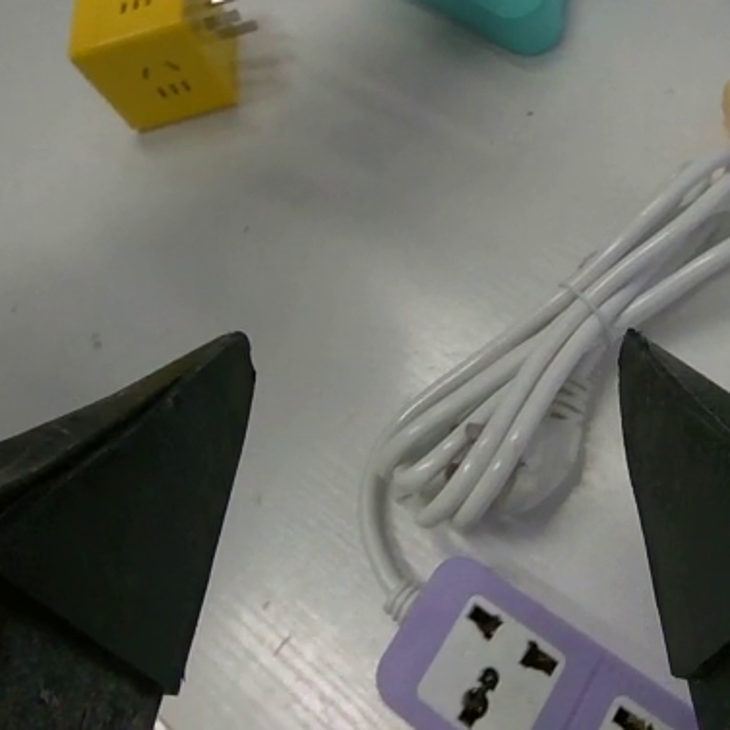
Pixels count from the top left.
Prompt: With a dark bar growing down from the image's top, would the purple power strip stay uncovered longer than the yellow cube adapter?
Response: Yes.

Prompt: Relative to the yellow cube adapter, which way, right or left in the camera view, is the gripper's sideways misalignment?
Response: Right.

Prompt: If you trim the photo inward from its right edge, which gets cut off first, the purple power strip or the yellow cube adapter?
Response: The purple power strip.

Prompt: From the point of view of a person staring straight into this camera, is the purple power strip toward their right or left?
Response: Left.

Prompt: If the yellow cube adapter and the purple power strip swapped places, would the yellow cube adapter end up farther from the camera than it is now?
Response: No.

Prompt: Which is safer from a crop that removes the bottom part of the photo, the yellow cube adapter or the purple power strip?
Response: The yellow cube adapter.

